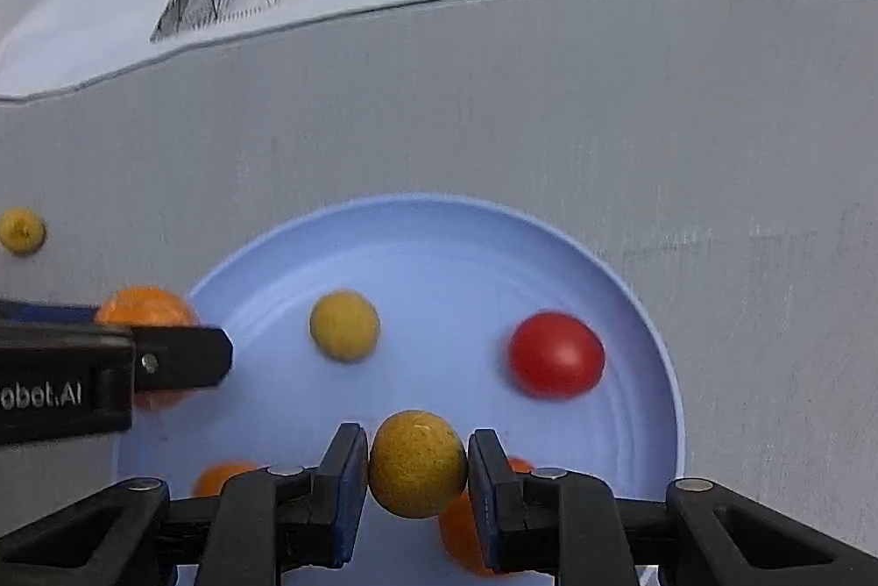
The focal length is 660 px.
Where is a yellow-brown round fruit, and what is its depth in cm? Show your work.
Pixel: (417, 470)
Edges: (417, 410), (417, 518)
Size in the image = 518 - 410 = 108 px
Actual size: about 2.3 cm
Depth = focal length * actual size / size in the image = 660 * 2.3 / 108 = 14.1 cm
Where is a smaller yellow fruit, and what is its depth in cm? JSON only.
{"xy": [18, 229], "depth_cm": 31.5}
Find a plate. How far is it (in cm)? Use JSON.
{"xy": [451, 273], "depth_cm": 26.5}
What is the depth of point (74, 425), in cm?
11.7
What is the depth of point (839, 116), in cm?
28.6
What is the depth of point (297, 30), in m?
0.397
